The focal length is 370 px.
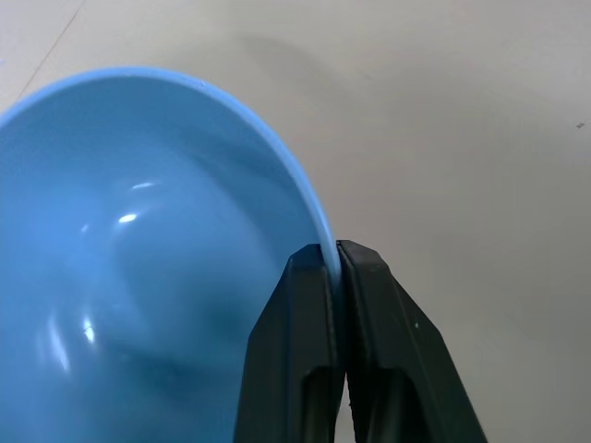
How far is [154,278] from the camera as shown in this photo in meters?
0.14

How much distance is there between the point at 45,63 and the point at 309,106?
19.9cm

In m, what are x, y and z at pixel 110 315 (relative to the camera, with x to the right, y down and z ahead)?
(-0.071, 0.035, 0.138)

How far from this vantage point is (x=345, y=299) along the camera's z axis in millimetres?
76

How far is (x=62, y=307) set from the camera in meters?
0.14

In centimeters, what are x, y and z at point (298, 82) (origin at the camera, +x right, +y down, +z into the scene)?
(0.1, -6.7, 17.3)

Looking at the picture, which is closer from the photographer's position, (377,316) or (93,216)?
(377,316)

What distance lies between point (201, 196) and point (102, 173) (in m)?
0.04

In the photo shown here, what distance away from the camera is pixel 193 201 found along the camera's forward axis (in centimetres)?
13.0

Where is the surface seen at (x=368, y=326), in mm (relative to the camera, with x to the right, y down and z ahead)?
(13, 18, 64)

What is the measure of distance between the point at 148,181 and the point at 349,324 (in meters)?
0.10

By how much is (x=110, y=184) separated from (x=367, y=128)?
0.11 metres

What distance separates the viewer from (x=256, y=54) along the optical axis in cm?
18.5

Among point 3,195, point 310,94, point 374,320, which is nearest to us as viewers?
point 374,320

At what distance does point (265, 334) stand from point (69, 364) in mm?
110

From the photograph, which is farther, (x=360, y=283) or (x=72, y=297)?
(x=72, y=297)

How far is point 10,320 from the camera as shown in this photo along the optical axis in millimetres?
130

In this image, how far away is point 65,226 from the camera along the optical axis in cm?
13.7

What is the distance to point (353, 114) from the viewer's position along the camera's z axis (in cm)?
16.1

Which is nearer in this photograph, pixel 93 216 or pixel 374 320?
pixel 374 320

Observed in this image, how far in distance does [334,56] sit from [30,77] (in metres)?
0.21

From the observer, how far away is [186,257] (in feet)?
0.44

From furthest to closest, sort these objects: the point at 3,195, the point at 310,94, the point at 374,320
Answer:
the point at 310,94 → the point at 3,195 → the point at 374,320
